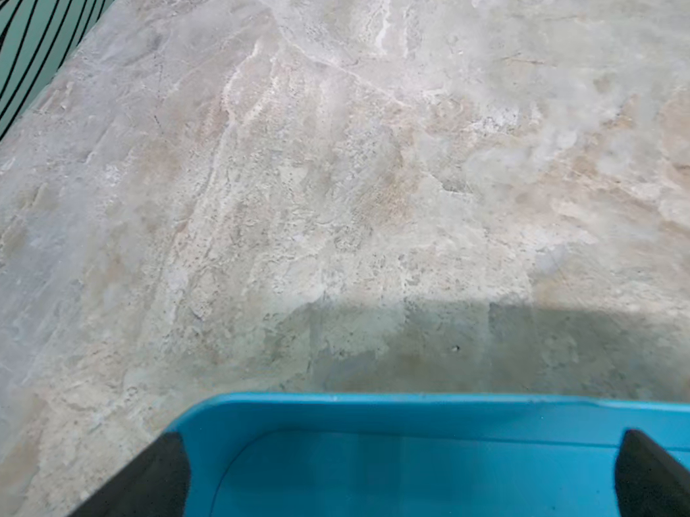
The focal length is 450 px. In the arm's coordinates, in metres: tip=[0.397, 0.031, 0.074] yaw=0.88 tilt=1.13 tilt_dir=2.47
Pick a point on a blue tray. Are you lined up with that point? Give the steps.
Blue tray: at (332, 484)
Spot straight below the gripper: (406, 492)
Offset right in the image ≈ -0.024 m
Offset up in the image ≈ 0.002 m
Image right, in the arm's axes = (cos(yaw), sin(yaw)) = (cos(0.88), sin(0.88)) = (0.637, 0.771)
Image up, in the arm's axes = (-sin(yaw), cos(yaw)) = (-0.771, 0.637)
Move = offset right · image right + offset up · image up = -0.024 · (0.637, 0.771) + 0.002 · (-0.771, 0.637) = (-0.017, -0.017) m
Goal = tip + move = (0.397, 0.031) + (-0.017, -0.017) = (0.380, 0.014) m
Length of the move = √((-0.017)² + (-0.017)²) = 0.024 m
Lined up (within 0.02 m)? 0.024 ≥ 0.02, so no
